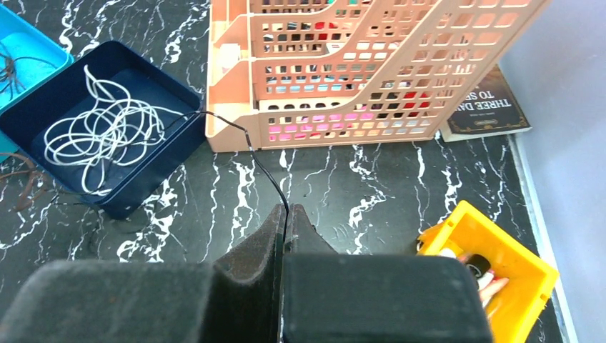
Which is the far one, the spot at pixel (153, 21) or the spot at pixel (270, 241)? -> the spot at pixel (153, 21)
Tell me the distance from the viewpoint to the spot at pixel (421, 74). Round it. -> The depth is 0.33 m.
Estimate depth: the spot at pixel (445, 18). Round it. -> Approximately 0.27 m.
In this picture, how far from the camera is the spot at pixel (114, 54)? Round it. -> Estimated at 0.44 m.
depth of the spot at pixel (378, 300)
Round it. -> I'd estimate 0.03 m.
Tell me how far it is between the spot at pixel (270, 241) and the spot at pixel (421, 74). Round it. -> Roughly 0.30 m.
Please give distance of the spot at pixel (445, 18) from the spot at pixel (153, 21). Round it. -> I'd say 0.47 m.
